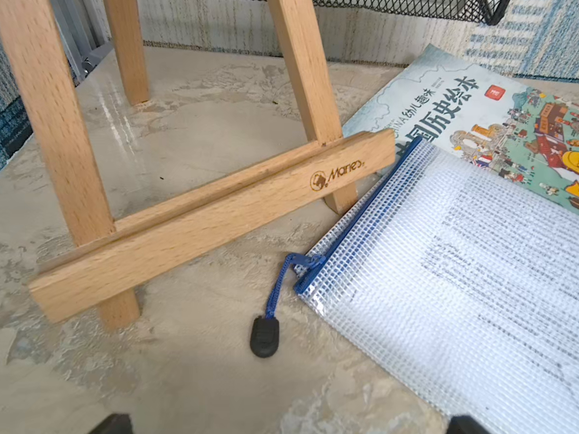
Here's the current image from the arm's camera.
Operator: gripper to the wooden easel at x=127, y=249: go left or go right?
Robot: Left
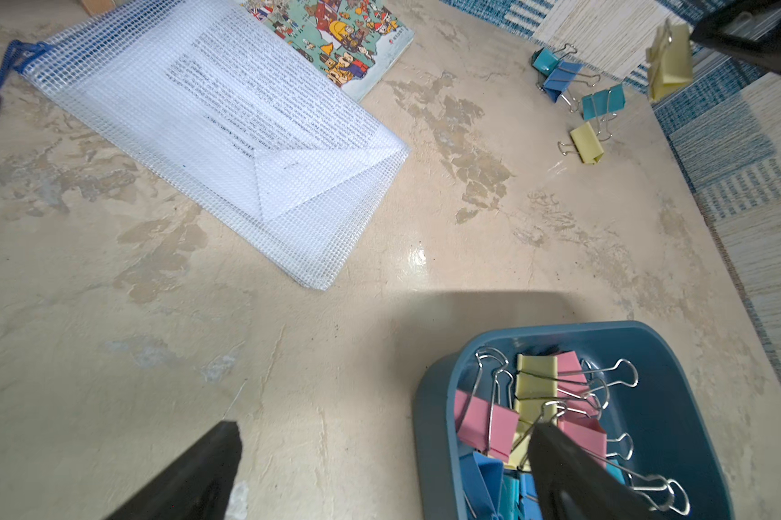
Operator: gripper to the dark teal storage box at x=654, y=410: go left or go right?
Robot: Right
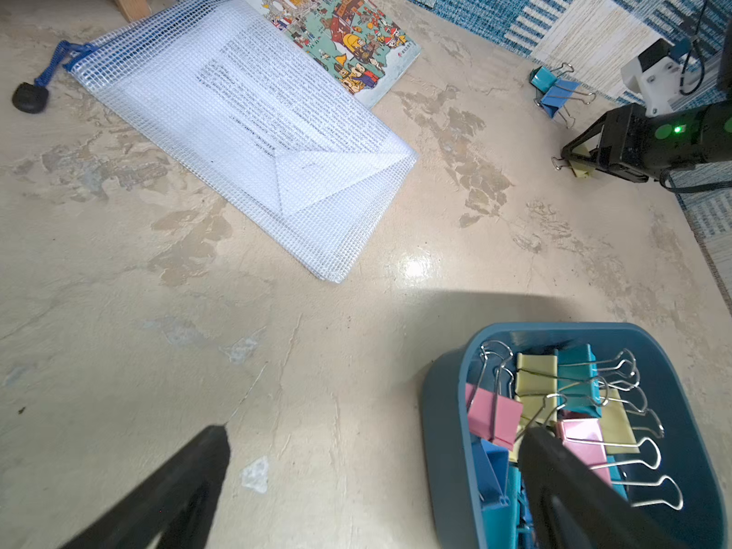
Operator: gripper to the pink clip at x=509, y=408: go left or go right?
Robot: Right
